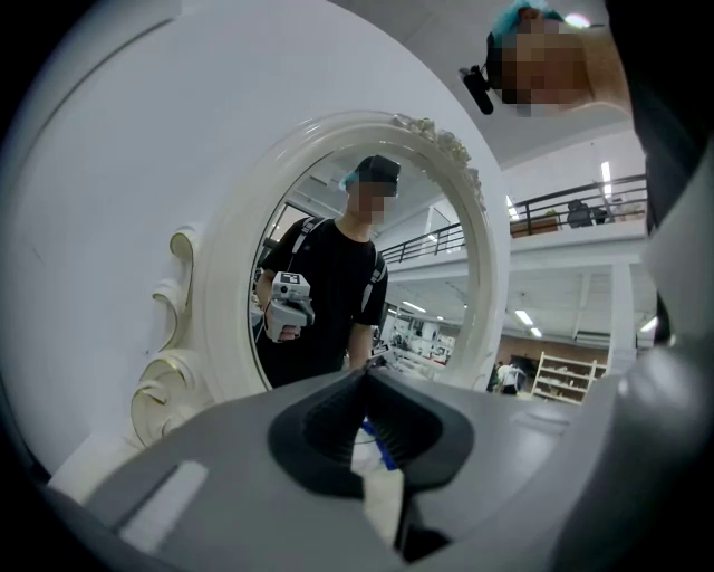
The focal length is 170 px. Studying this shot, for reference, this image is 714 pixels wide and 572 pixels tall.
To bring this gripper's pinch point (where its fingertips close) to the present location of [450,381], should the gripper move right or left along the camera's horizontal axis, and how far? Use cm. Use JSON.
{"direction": "right", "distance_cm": 19.0}

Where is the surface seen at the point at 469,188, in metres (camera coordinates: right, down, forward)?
(0.250, -0.228, 0.314)

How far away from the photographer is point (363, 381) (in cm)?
10.0

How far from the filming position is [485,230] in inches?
13.20

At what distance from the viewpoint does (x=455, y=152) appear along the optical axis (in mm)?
277

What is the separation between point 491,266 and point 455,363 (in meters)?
0.243

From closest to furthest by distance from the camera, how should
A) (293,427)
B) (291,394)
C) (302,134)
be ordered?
(293,427)
(291,394)
(302,134)

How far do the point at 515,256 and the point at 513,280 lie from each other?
2.380 feet

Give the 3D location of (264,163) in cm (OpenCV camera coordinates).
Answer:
(-10.3, -13.4, 14.4)

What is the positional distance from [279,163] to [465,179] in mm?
380

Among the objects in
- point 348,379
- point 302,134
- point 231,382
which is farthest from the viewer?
point 302,134

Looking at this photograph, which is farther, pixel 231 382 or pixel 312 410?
pixel 231 382

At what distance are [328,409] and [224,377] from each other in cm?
12.9

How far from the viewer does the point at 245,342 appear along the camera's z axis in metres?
0.146

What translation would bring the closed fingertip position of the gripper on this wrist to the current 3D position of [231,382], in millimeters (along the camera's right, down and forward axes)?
(-134, 40, 18)

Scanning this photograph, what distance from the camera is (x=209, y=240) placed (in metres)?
0.122

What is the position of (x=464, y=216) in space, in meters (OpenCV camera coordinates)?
(0.259, -0.177, 0.361)

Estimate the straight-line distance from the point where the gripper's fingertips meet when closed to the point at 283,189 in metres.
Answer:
0.201

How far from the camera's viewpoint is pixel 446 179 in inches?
12.92

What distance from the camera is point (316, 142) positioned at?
0.165 m

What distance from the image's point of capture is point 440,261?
10.309 feet

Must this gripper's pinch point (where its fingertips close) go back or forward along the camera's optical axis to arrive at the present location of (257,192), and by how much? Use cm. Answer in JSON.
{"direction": "forward", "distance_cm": 3.2}

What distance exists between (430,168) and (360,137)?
0.198m

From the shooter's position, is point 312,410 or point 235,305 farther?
point 235,305

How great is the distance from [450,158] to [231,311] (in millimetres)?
457

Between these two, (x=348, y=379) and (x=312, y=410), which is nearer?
(x=312, y=410)

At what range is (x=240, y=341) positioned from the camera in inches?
5.38
